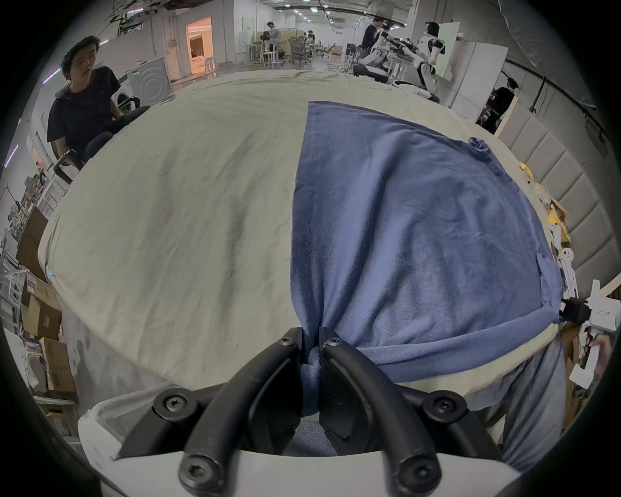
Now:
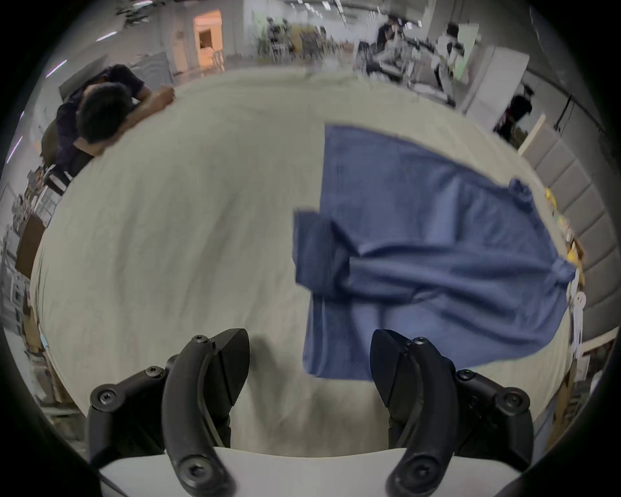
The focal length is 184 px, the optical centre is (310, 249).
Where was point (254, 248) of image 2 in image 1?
[270, 144]
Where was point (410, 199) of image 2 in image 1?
[365, 130]
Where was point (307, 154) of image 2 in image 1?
[299, 114]
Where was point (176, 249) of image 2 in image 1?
[220, 150]
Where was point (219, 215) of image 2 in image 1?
[248, 136]
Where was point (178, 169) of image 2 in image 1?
[213, 123]
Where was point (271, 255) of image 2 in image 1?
[280, 145]
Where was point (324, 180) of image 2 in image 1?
[309, 122]
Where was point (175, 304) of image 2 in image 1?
[218, 168]
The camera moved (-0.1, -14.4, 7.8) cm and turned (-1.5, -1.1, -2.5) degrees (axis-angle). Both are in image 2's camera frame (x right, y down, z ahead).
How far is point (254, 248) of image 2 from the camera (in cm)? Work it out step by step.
Same point in image 1: (270, 144)
Lens distortion: too large to triangulate
Depth ≈ 13.2 cm
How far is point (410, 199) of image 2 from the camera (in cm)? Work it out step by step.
Same point in image 1: (365, 130)
Lens distortion: too large to triangulate
Depth ≈ 16.9 cm
